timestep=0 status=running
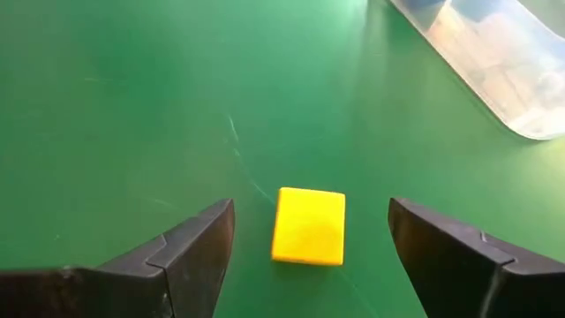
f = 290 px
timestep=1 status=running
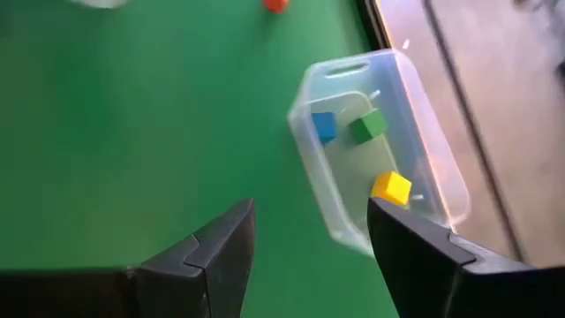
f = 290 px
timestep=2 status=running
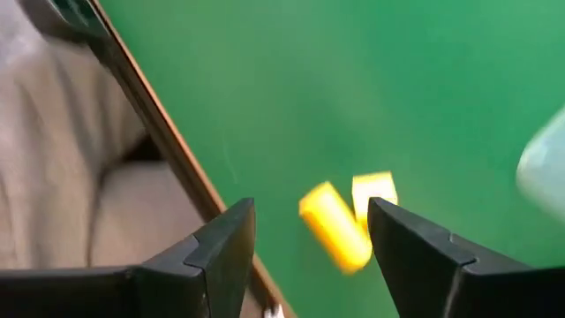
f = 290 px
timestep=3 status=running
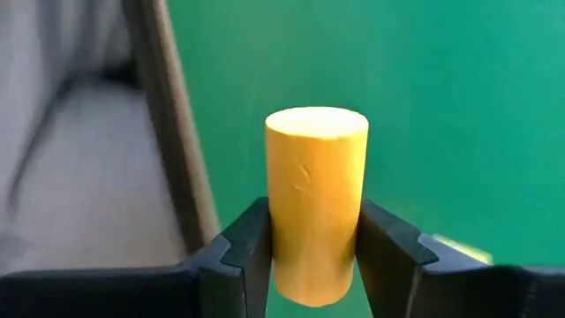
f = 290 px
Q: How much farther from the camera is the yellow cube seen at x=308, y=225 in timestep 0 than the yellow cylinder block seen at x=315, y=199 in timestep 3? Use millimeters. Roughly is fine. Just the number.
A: 47
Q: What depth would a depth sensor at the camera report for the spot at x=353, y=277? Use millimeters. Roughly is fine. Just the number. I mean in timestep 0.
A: 147
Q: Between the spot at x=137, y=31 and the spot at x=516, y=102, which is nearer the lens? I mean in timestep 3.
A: spot at x=516, y=102
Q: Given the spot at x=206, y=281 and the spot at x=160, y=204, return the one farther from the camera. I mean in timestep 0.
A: spot at x=160, y=204
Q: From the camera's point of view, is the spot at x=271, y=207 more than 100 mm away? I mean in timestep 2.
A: yes
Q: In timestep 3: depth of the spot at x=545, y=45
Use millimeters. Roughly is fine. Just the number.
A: 135
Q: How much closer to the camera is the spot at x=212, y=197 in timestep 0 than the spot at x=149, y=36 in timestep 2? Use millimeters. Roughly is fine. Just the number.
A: 97
